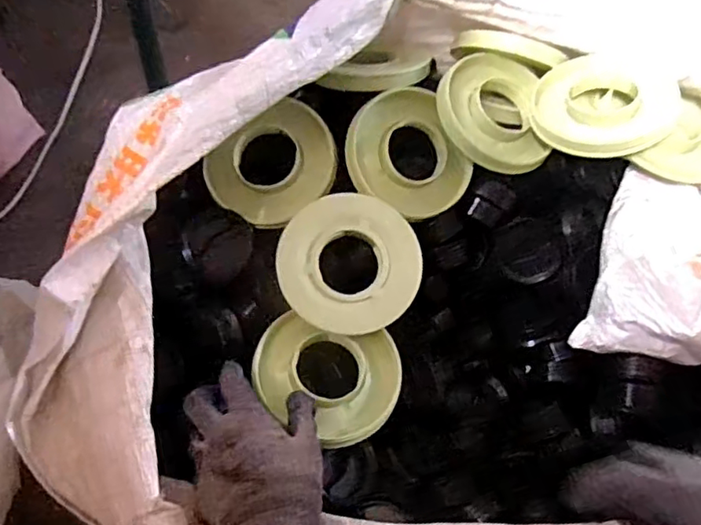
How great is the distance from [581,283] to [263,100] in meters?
0.359

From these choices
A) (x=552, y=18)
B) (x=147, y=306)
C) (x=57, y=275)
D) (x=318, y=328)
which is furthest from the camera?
(x=552, y=18)

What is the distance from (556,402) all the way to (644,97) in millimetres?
296

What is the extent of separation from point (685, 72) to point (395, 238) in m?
0.318

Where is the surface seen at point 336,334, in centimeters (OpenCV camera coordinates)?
(-1.2, 6.5, 53.5)

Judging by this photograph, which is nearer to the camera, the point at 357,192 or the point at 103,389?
the point at 103,389

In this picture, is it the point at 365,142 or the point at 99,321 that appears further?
the point at 365,142

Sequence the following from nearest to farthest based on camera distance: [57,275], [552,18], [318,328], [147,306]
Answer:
[57,275]
[147,306]
[318,328]
[552,18]

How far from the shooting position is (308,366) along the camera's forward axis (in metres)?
0.531

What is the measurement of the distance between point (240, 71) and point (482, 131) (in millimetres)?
246

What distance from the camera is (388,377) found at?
53.4 centimetres

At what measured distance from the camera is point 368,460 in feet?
1.705

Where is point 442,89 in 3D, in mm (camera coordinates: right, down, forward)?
(90, -169, 582)

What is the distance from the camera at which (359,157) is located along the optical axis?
0.572 meters

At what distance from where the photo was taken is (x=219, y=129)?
457mm

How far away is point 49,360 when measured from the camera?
45.1 cm

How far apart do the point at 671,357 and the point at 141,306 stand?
0.451 meters

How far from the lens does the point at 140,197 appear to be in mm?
431

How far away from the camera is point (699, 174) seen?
1.828 ft

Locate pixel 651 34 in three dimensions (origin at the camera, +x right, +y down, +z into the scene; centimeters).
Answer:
(28.7, -21.8, 56.9)

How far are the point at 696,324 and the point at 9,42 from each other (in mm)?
1470

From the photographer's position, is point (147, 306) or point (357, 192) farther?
point (357, 192)

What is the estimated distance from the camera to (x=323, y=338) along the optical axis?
535mm
